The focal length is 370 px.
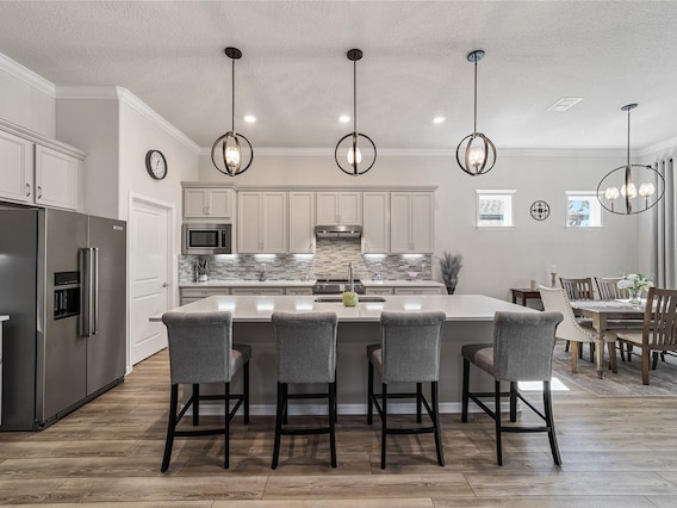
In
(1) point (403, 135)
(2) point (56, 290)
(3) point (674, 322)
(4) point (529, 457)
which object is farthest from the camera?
(1) point (403, 135)

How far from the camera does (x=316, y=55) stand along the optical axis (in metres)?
3.29

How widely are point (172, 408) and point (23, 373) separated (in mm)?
1413

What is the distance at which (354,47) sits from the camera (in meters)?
3.14

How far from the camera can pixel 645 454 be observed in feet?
8.17

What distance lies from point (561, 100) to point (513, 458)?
3.87 metres

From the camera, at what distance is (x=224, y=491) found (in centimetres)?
216

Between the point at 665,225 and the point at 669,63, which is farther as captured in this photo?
the point at 665,225

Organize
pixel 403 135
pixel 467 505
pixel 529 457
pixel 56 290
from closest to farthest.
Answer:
pixel 467 505 → pixel 529 457 → pixel 56 290 → pixel 403 135

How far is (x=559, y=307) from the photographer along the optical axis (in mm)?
4216

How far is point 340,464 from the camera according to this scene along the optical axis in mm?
2410

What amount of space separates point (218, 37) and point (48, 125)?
7.66 ft

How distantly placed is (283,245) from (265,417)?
3189 millimetres

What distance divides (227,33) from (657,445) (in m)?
4.48

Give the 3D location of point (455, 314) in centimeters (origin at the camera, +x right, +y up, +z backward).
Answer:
(87, -45, -273)

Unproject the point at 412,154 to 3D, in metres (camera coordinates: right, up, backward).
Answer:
(1.27, 1.70, -6.28)

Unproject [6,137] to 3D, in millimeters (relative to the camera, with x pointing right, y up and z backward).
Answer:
(-2766, 969, -3114)

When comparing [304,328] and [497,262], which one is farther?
[497,262]

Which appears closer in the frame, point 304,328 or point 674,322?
point 304,328

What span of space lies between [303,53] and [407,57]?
93 cm

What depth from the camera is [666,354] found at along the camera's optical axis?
4844 millimetres

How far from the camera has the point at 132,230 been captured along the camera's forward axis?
171 inches

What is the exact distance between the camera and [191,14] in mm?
2747
